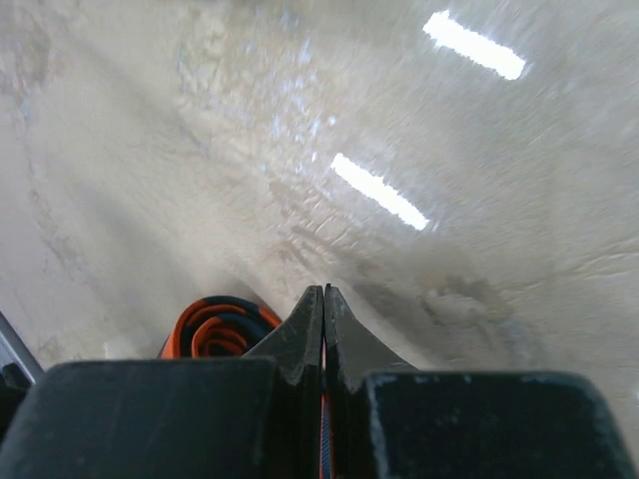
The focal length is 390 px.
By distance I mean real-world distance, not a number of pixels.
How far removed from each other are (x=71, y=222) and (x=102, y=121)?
0.09 metres

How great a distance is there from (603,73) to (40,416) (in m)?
0.13

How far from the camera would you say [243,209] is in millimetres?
186

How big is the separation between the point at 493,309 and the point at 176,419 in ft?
0.41

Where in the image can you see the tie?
(216, 323)

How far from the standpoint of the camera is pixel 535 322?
0.417 feet

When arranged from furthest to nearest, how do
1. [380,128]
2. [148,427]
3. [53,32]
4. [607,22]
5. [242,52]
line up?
[53,32]
[242,52]
[380,128]
[607,22]
[148,427]

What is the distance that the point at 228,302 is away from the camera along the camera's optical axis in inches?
7.23

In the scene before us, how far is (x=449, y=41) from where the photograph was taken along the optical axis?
121 millimetres

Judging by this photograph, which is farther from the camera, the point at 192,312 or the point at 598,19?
the point at 192,312

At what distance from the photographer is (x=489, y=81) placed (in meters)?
0.12

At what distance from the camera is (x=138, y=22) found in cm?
19.4

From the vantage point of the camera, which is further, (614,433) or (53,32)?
(53,32)

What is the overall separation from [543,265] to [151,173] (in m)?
0.20

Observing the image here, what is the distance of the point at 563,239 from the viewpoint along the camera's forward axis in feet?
0.39

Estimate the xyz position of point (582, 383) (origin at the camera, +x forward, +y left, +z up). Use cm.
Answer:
(3.3, -2.1, -1.2)

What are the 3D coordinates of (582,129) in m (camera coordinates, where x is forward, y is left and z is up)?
(0.108, -0.071, 0.032)

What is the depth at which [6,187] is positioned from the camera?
0.33 meters
